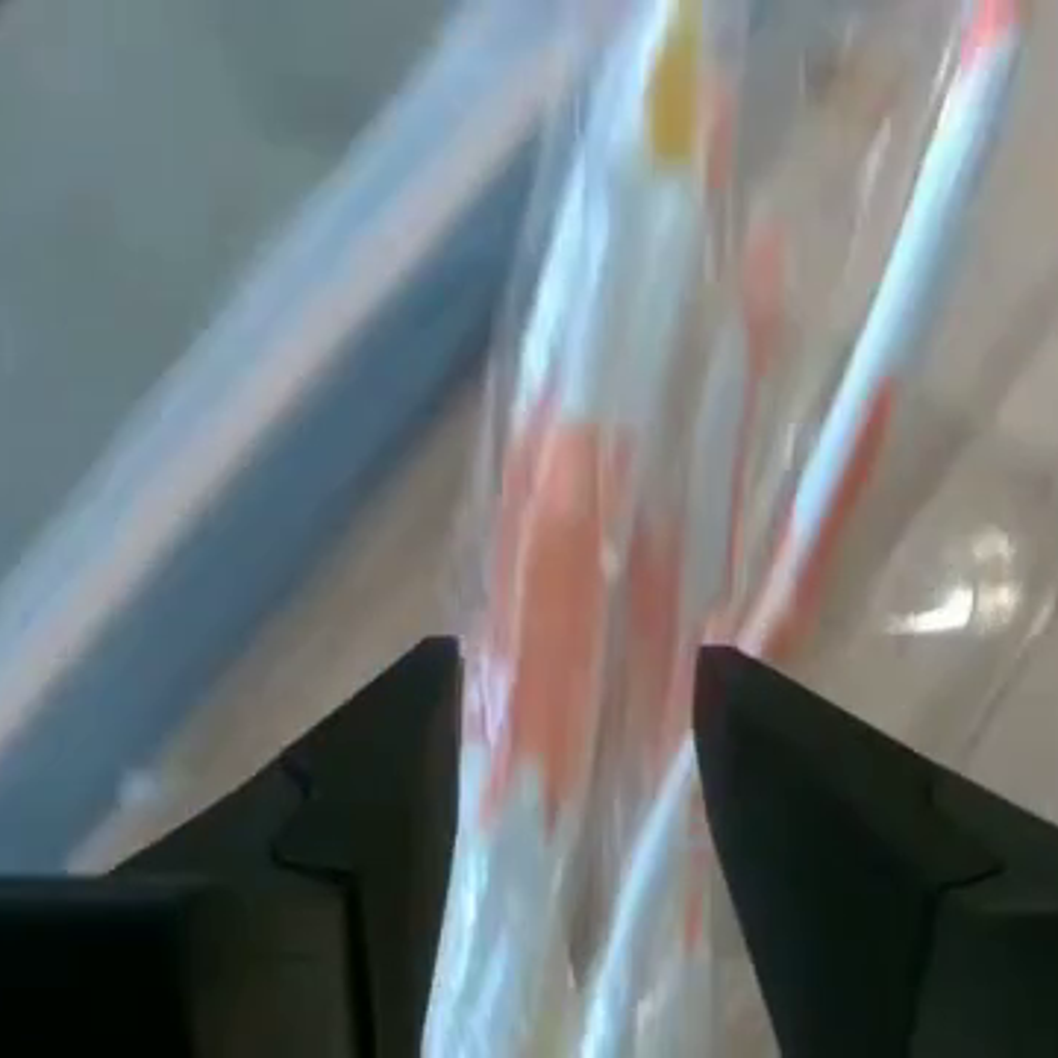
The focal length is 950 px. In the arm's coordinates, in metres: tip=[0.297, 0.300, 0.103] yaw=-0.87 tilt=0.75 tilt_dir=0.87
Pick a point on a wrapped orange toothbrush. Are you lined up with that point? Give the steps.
Wrapped orange toothbrush: pixel (565, 592)
Spot straight below the gripper: (602, 752)
Gap right in the picture ≈ -0.003 m
Gap up in the picture ≈ 0.022 m
Picture right, in the arm's axes = (cos(yaw), sin(yaw)) = (cos(-0.87), sin(-0.87)) = (0.645, -0.764)
Picture up, in the arm's axes = (-sin(yaw), cos(yaw)) = (0.764, 0.645)
Move = gap right · picture right + gap up · picture up = -0.003 · (0.645, -0.764) + 0.022 · (0.764, 0.645) = (0.015, 0.016) m
Goal = tip + move = (0.297, 0.300) + (0.015, 0.016) = (0.312, 0.316) m
Length of the move = √(0.015² + 0.016²) = 0.022 m
Lined up (within 0.02 m)? 0.022 ≥ 0.02, so no
